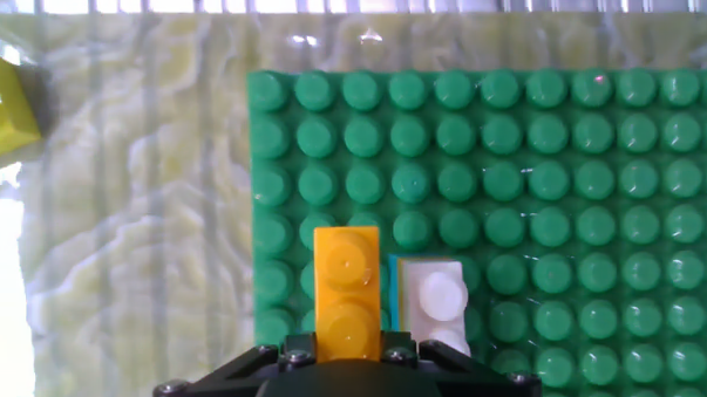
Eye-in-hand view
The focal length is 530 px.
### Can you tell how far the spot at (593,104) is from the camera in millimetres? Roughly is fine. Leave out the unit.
361

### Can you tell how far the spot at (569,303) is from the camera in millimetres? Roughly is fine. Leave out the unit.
366

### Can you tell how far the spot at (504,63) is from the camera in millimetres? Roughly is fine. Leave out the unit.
423

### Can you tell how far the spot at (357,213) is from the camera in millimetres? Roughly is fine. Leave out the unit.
356

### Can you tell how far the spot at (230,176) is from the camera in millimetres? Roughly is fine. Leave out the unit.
410

